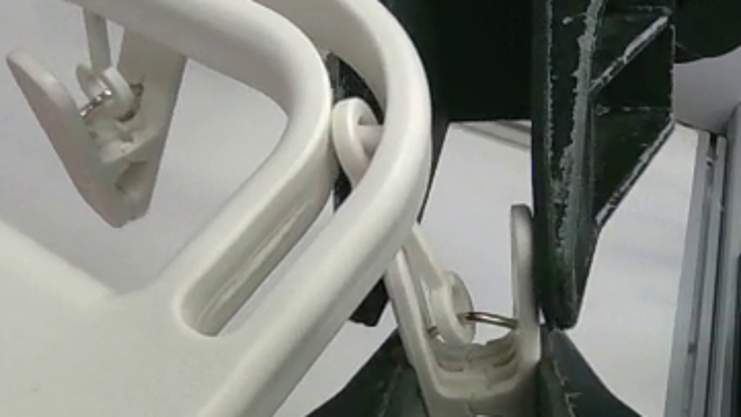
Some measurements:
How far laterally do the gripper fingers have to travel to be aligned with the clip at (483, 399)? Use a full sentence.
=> The lateral shift required before the jaws line up with the clip at (483, 399) is 0.1 centimeters right.
